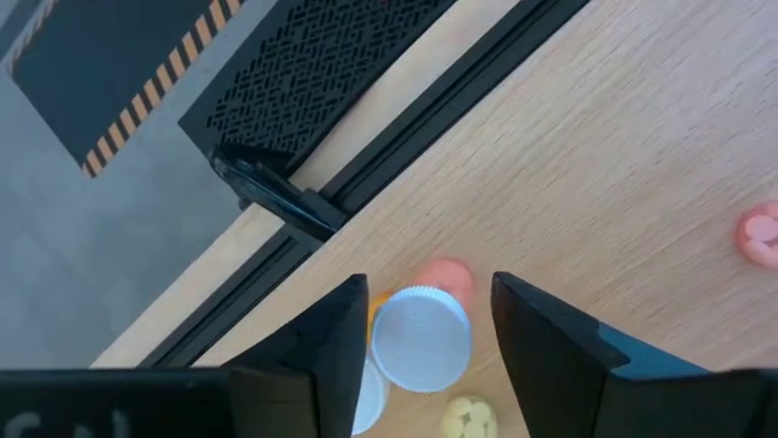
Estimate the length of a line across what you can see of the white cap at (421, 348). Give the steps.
Physical span: about 2.7 cm
Edge pixels: (421, 286), (421, 392)
Apparent span = 392 - 286 = 106 px
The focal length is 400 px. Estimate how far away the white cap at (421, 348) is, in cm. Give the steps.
Depth = focal length * physical span / apparent span = 400 * 2.7 / 106 = 10.2 cm
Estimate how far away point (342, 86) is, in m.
0.495
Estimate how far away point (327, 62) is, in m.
0.496
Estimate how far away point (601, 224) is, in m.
0.144
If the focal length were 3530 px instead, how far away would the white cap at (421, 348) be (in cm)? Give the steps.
Depth = focal length * physical span / apparent span = 3530 * 2.7 / 106 = 89.9 cm
